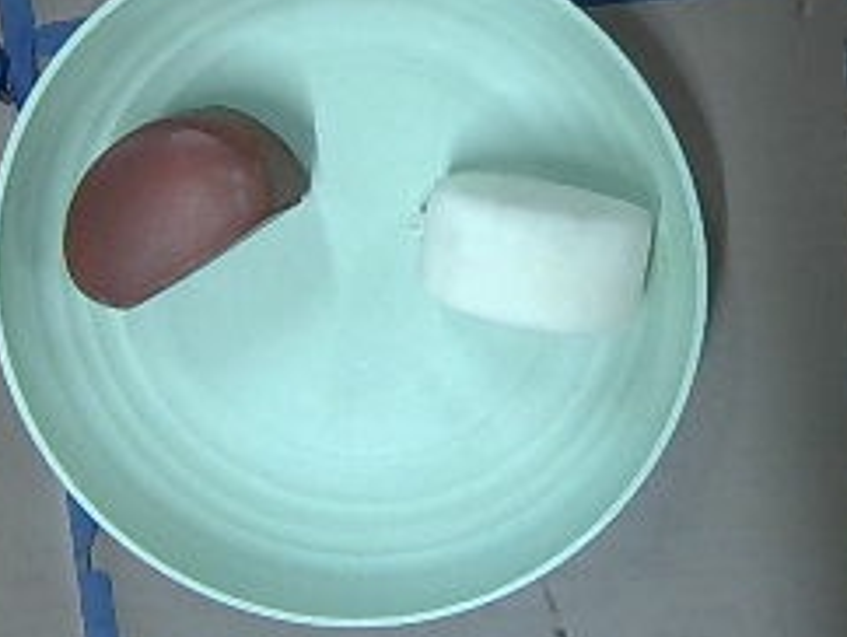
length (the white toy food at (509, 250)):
6.2 cm
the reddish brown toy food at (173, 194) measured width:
3.9 cm
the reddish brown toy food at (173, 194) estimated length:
6.4 cm
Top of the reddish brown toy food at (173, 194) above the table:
4.4 cm
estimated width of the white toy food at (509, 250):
3.9 cm
